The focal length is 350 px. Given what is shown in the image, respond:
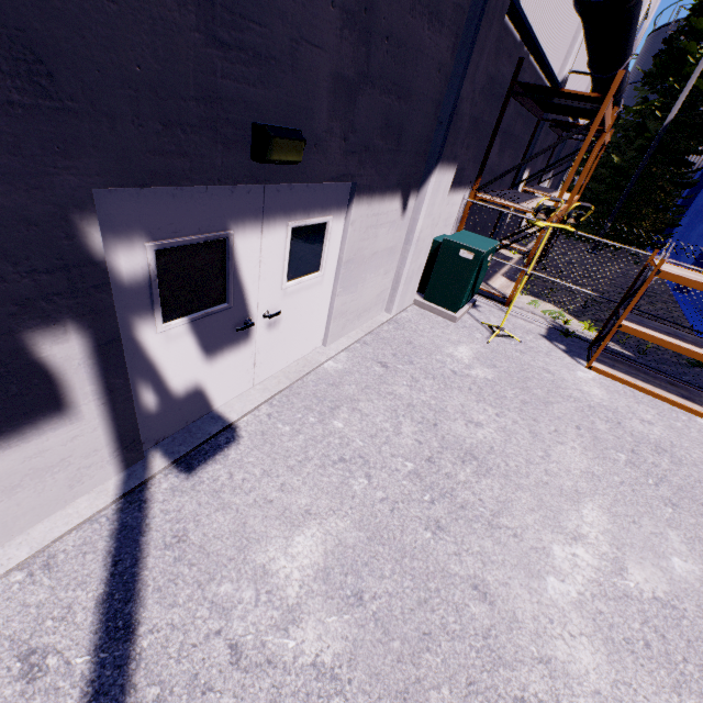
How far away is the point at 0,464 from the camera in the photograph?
2381 mm

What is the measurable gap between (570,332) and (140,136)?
8.73m

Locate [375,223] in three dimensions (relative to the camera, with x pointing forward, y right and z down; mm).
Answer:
(5223, 351, -1901)

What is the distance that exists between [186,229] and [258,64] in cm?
134

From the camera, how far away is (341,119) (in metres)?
3.62

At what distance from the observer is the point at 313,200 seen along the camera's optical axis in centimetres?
396

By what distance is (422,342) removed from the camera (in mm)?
6613

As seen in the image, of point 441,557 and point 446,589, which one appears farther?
point 441,557

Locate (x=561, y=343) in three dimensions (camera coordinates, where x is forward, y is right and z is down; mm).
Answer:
(7809, 4673, -183)

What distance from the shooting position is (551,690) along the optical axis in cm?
264

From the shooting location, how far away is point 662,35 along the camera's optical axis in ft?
75.9

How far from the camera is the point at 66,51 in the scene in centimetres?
176

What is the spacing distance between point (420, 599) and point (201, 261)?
11.4 ft

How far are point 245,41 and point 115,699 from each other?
4.40m

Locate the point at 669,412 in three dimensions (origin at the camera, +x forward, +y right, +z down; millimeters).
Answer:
(6273, 5676, 1088)

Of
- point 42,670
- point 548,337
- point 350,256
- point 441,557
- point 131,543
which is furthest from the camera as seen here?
point 548,337

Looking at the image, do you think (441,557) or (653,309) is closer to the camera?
(441,557)

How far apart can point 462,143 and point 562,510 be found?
5.84 m

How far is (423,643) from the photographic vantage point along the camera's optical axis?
2721 millimetres

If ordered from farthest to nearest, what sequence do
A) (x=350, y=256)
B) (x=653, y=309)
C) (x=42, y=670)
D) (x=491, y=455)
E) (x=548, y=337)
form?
(x=653, y=309)
(x=548, y=337)
(x=350, y=256)
(x=491, y=455)
(x=42, y=670)

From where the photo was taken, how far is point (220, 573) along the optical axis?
2.84 m

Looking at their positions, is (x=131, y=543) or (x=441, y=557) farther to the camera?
(x=441, y=557)

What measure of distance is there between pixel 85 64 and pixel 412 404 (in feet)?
14.9
